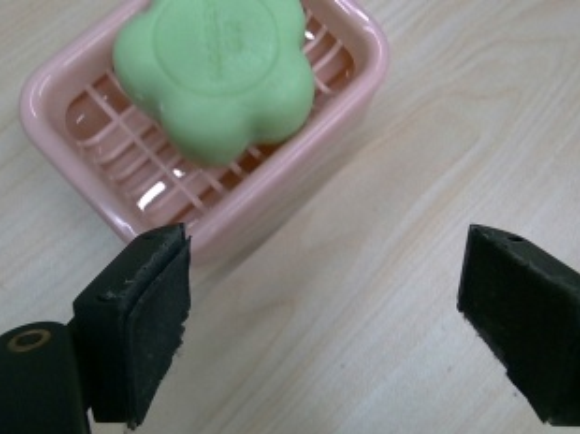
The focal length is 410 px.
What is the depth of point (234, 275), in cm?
16.6
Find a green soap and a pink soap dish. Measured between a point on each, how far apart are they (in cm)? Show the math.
Green soap: pixel (212, 64), depth: about 12.4 cm
Pink soap dish: pixel (101, 141), depth: about 15.3 cm
Gap across the image: about 5.1 cm
Depth gap = 15.3 - 12.4 = 2.9 cm
Straight-line distance = sqrt(gap across the image^2 + depth gap^2) = sqrt(5.1^2 + 2.9^2) = 5.9 cm
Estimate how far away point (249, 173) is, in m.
0.156
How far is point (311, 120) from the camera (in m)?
0.146
